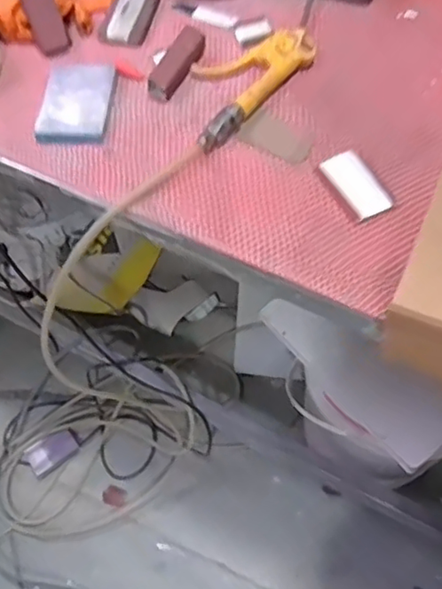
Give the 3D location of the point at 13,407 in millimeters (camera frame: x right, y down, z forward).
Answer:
(-429, 234, 1239)

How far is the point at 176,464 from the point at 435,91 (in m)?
0.817

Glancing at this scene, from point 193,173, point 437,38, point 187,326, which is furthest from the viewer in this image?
point 187,326

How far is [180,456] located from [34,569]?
1.115ft

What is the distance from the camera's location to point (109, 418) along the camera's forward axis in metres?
1.227

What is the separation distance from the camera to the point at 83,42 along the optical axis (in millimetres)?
671

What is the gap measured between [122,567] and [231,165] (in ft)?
2.729

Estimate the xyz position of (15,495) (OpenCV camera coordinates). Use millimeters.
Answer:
(-403, 394, 1168)

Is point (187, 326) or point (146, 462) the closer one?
point (146, 462)

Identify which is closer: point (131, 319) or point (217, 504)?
point (217, 504)

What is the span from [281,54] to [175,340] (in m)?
0.798

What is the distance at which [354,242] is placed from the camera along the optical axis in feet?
1.733

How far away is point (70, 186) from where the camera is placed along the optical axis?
0.584 metres

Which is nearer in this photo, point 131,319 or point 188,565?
point 188,565

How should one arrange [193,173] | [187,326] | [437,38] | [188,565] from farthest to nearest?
[187,326] → [188,565] → [437,38] → [193,173]

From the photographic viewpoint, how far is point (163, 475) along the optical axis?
1.164 m

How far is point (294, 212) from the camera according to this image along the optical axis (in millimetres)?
553

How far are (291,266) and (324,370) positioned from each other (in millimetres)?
340

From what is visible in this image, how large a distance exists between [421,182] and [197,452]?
2.459 feet

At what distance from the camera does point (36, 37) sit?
665 mm

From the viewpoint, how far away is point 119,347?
129.0 cm

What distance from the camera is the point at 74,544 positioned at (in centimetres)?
111.9

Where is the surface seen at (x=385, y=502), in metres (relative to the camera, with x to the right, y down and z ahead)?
(0.259, 0.327, 0.956)
